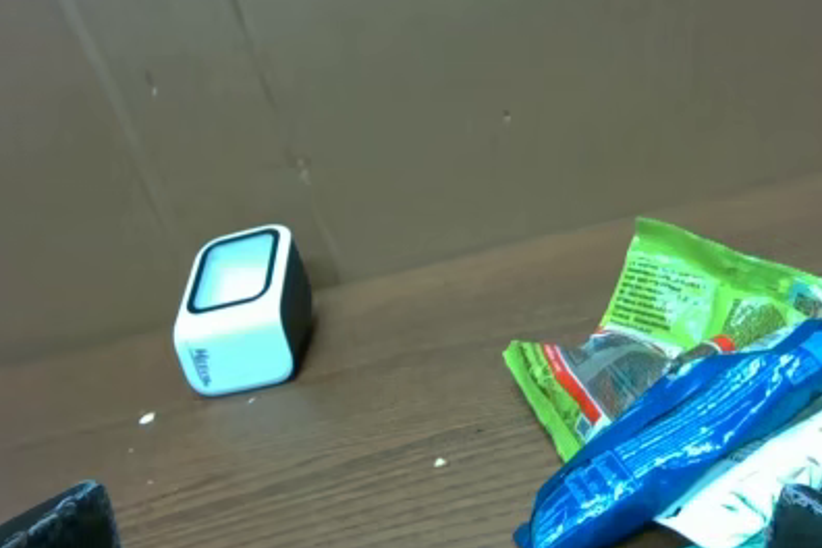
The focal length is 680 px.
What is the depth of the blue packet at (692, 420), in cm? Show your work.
Actual size ~ 4.4 cm
Opposite edges: (662, 378), (719, 458)
Apparent size = sqrt((719 - 662)**2 + (458 - 378)**2) = 98 px
Depth = focal length * actual size / apparent size = 680 * 4.4 / 98 = 30.5 cm
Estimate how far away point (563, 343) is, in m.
0.462
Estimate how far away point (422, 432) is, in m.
0.418
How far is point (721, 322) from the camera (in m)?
0.371
